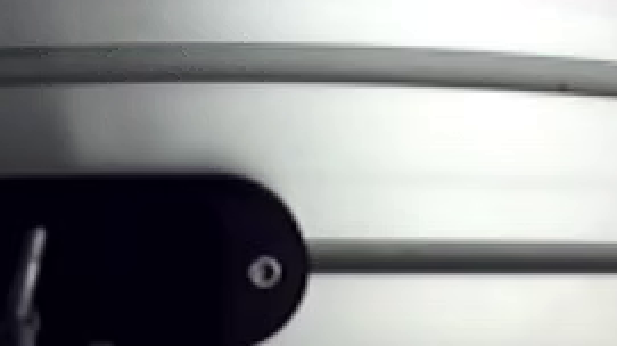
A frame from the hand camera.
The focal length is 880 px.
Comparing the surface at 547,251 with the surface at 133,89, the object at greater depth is the surface at 547,251.
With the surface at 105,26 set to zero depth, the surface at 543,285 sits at 34 millimeters.
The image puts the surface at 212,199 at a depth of 209 millimeters.
